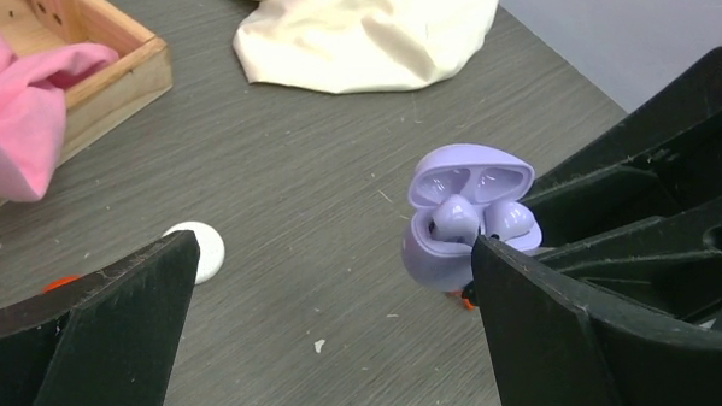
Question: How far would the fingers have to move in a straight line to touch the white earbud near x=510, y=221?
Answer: 5.9 centimeters

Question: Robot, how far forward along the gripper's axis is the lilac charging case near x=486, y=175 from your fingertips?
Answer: 2.3 centimeters

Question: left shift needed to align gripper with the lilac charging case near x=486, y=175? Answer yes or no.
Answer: no

